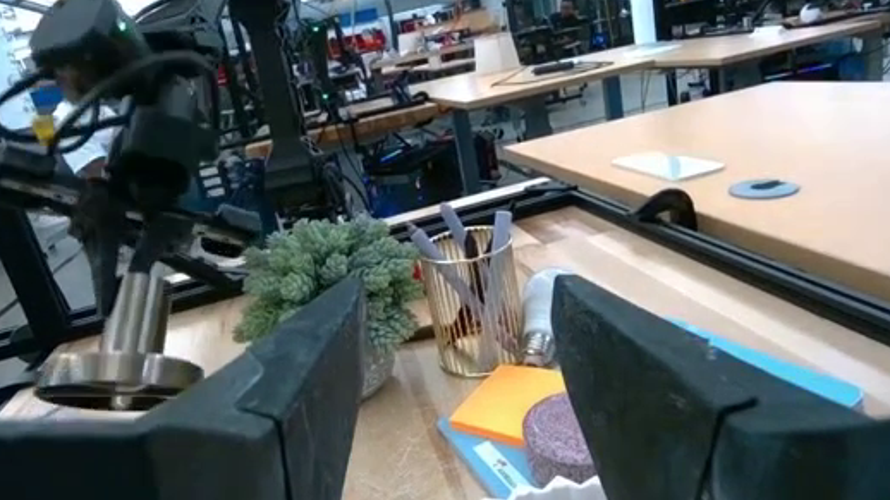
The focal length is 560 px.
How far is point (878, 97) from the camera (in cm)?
100.1
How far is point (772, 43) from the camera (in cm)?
214.2
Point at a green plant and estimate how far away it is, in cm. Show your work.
Location: (325, 251)
Opposite edges: (248, 275), (420, 287)
Size in pixels = sqrt((420 - 248)^2 + (287 - 275)^2) = 172 px
True size: about 13.7 cm
Depth = focal length * true size / size in pixels = 560 * 13.7 / 172 = 44.6 cm
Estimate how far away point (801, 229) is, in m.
0.56
